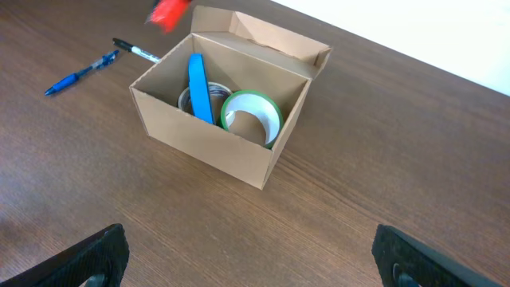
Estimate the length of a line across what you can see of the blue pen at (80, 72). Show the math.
Physical span ≈ 13.5 cm
Edge pixels: (44, 93), (116, 54)
Apparent span = √((116 − 44)² + (93 − 54)²) = 82 px
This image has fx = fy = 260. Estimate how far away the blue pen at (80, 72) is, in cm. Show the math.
Distance = focal length × physical span ÷ apparent span = 260 × 13.5 ÷ 82 = 42.8 cm
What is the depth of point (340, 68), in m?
0.531
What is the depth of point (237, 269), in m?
0.303
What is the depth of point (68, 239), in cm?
30.4
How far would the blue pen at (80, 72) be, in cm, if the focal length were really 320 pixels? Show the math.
Distance = focal length × physical span ÷ apparent span = 320 × 13.5 ÷ 82 = 52.7 cm
